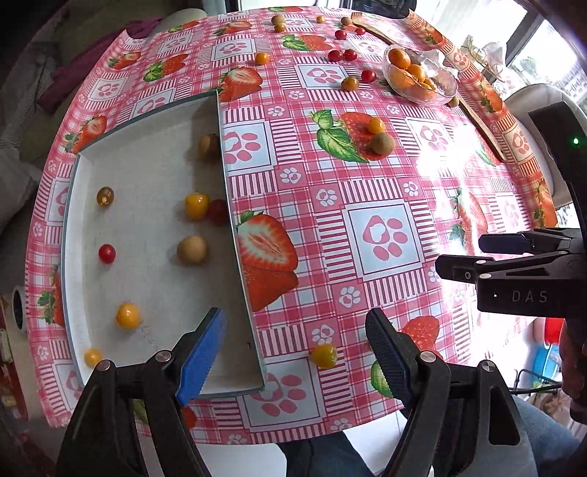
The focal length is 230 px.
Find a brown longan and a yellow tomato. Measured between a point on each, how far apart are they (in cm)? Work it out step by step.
Brown longan: pixel (192, 250), depth ~ 16.7 cm
Yellow tomato: pixel (324, 355), depth ~ 16.7 cm
Offset across the image ~ 13.5 cm
Depth offset = 16.7 - 16.7 = 0.0 cm
Total distance = sqrt(offset across the image**2 + depth offset**2) = sqrt(13.5**2 + 0.0**2) = 13.5 cm
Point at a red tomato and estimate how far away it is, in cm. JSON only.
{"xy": [106, 253], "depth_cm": 16.7}
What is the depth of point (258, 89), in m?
0.239
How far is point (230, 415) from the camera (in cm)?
16.3
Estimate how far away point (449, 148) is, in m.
0.239
